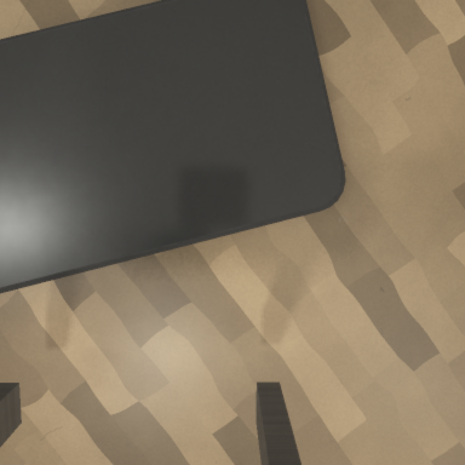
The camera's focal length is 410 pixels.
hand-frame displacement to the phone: 1 cm left, 7 cm up, 2 cm forward
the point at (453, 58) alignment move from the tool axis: 10 cm right, 10 cm up
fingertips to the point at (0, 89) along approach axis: 2 cm
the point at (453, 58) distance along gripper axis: 3 cm
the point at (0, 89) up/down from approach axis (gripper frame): 9 cm up
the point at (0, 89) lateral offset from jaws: 4 cm left
